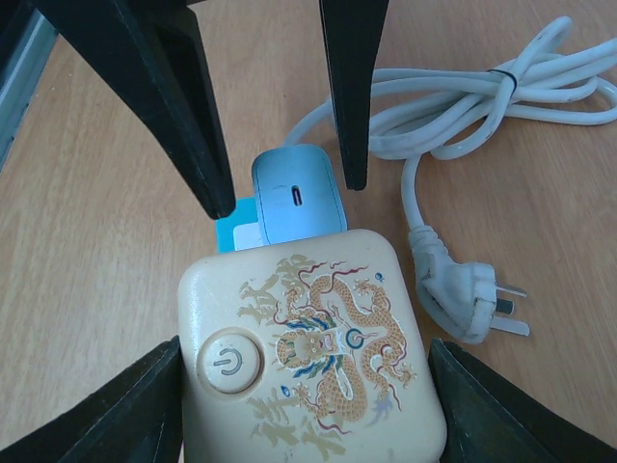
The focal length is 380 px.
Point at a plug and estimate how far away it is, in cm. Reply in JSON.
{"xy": [457, 293], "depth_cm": 15.3}
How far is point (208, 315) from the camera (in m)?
0.089
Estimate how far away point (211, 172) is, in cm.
11.7
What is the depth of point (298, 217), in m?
0.115
